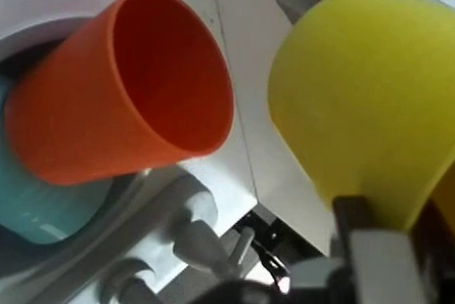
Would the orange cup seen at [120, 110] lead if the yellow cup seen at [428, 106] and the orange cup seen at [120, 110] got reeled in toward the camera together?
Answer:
no
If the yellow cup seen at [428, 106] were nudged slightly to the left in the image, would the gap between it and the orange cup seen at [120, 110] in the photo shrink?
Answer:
yes
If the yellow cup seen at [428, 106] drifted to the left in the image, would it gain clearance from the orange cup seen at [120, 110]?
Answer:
no
